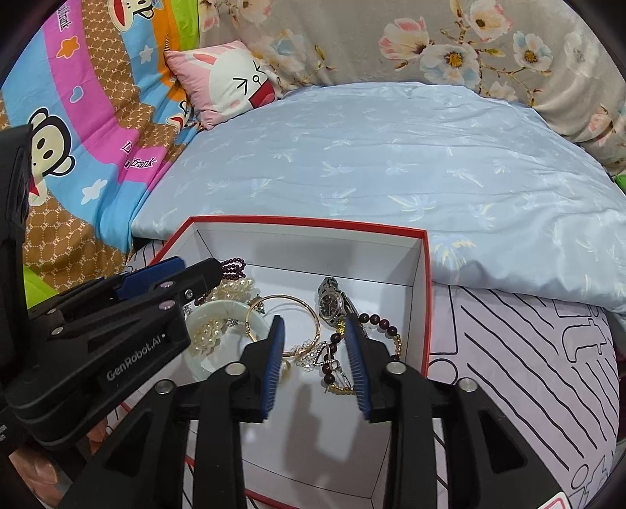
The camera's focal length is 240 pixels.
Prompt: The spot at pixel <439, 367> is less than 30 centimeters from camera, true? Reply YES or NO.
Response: YES

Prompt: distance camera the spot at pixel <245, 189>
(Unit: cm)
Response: 29.8 centimeters

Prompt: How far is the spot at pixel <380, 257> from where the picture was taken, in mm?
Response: 191 millimeters

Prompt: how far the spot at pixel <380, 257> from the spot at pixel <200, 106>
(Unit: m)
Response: 0.757 meters

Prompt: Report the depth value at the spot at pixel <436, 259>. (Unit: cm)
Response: 18.1 centimeters

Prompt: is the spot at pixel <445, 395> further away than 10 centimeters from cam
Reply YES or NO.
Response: NO

